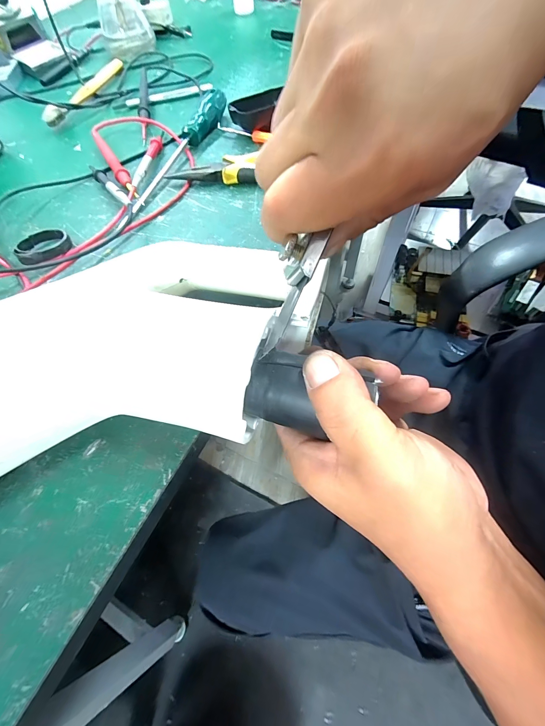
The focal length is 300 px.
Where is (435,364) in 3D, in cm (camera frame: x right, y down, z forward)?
(22.1, 0.2, 40.9)

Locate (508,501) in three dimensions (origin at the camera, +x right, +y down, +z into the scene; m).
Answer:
(0.211, 0.124, 0.270)

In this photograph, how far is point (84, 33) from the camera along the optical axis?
21.14 inches

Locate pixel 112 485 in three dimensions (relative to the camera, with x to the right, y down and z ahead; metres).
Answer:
(-0.092, 0.070, 0.173)

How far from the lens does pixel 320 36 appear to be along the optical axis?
95 millimetres

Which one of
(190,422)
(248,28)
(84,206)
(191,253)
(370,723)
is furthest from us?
(370,723)

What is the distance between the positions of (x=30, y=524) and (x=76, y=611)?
2.16 inches

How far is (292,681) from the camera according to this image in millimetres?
696

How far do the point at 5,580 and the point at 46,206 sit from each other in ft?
1.098

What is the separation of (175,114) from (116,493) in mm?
467

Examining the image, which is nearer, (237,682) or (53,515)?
(53,515)

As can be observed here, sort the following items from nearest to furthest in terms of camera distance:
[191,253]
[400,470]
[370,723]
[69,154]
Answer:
1. [400,470]
2. [191,253]
3. [69,154]
4. [370,723]

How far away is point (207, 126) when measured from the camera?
346mm

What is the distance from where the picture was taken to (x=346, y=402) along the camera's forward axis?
0.117 metres

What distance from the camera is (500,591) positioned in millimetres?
128

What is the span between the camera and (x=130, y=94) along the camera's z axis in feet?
1.356

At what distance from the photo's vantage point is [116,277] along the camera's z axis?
0.197 metres

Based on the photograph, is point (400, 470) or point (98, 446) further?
point (98, 446)

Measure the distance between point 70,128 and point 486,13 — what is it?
49.3cm

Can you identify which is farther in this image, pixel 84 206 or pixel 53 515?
pixel 84 206

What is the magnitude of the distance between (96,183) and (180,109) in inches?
6.81

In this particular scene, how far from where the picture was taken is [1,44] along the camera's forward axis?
49.7 centimetres

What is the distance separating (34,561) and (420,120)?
0.254m
